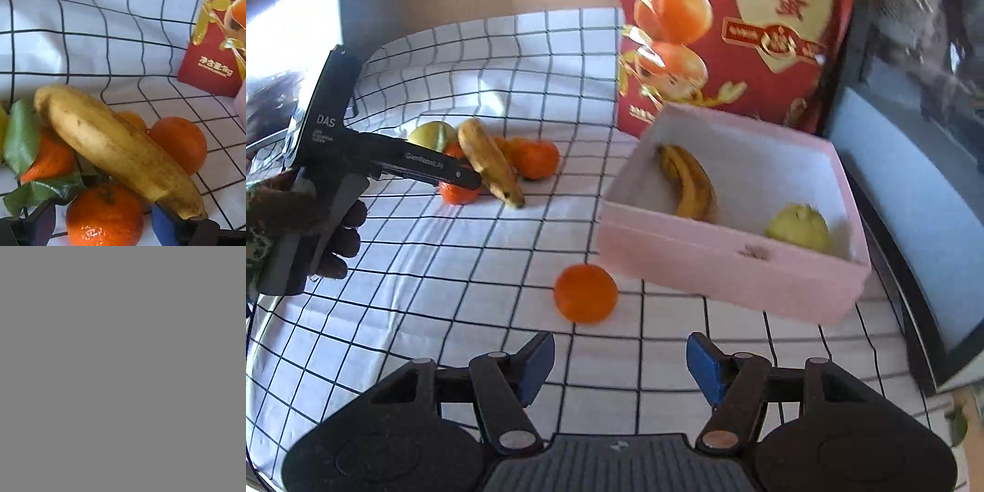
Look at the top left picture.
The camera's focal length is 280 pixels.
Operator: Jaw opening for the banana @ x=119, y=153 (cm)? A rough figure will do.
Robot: Probably around 3 cm.
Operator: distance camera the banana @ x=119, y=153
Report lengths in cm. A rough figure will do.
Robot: 15 cm or so.
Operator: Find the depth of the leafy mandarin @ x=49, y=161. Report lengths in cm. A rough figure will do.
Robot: Maybe 17 cm.
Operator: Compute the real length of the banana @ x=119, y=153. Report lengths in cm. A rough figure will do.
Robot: Somewhere around 13 cm.
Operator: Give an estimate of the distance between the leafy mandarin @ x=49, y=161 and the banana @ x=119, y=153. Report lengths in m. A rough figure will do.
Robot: approx 0.04 m
